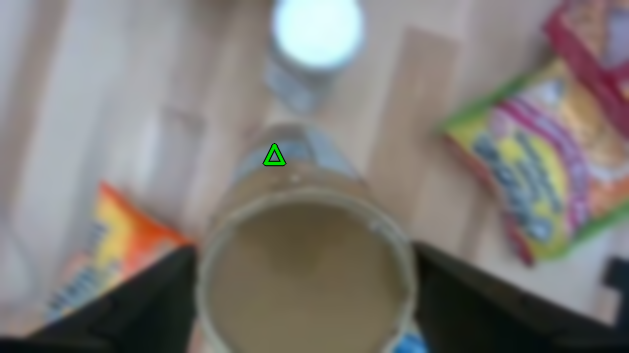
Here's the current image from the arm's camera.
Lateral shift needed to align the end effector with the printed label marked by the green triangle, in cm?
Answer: 0.9 centimetres to the left
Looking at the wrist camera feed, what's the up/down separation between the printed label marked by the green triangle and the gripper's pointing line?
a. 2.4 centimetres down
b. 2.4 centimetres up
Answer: b. 2.4 centimetres up
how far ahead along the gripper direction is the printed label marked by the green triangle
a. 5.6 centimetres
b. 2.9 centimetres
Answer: b. 2.9 centimetres
